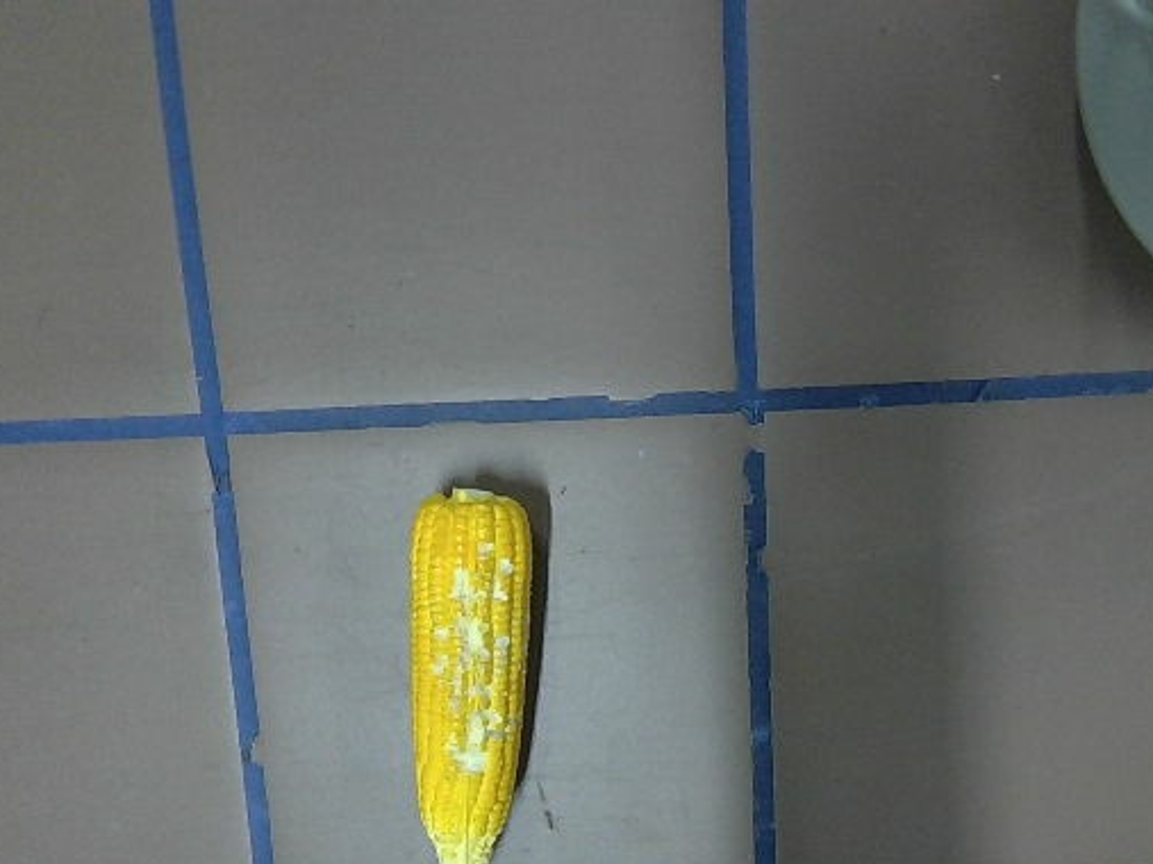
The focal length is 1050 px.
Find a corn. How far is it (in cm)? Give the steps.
Position in the image: (471, 535)
Opposite edges: (411, 689), (523, 693)
Span in the image = sqrt((523 - 411)^2 + (693 - 689)^2) = 112 px
Real span ≈ 4.7 cm
Distance from the camera = focal length * real span / span in the image = 1050 * 4.7 / 112 = 44.1 cm
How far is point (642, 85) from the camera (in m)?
0.447
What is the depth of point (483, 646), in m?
0.443
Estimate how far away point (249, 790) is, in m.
0.503
